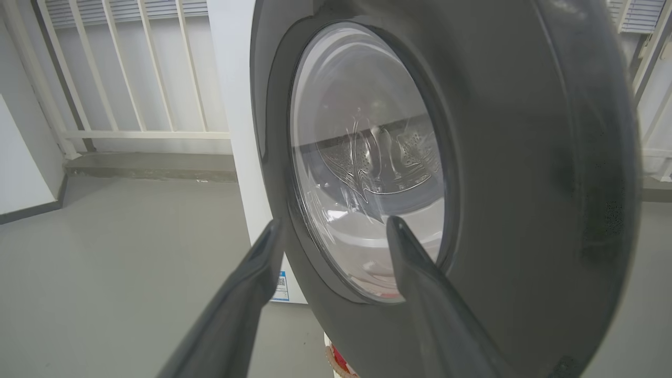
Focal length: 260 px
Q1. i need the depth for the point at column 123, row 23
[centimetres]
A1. about 94.7 centimetres

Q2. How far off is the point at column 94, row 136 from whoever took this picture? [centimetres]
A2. about 115.1 centimetres

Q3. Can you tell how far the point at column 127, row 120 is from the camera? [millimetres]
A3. about 1139 millimetres

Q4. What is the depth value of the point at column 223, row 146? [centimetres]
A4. about 122.4 centimetres

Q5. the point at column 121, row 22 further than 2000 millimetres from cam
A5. no

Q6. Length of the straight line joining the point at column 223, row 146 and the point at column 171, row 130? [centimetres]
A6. about 23.9 centimetres

